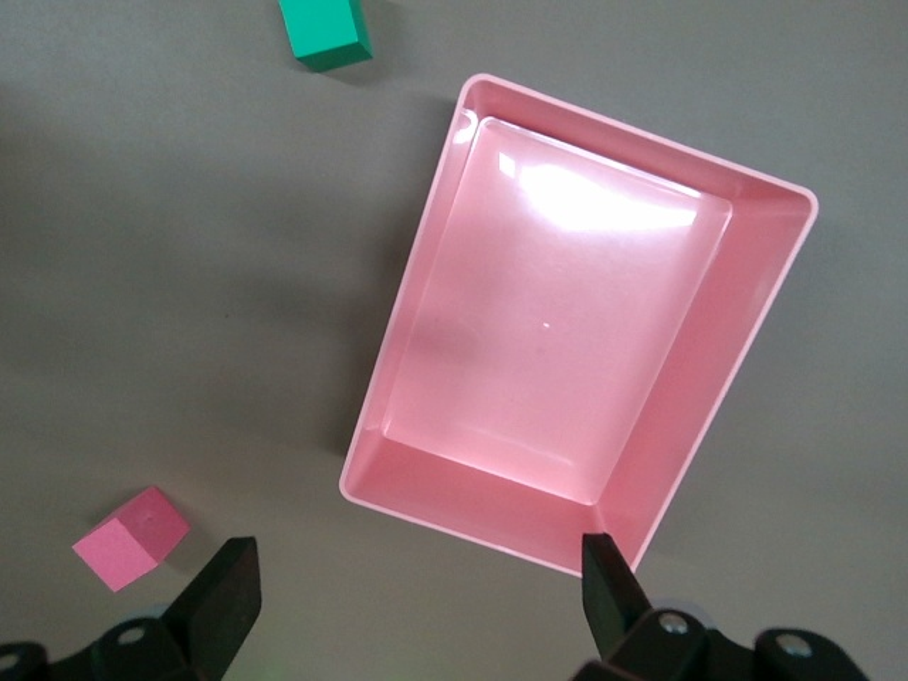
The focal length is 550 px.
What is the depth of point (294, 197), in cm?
46.2
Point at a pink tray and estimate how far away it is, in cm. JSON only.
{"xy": [598, 268], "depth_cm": 46.0}
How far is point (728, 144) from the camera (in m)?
0.43
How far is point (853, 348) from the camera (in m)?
0.46
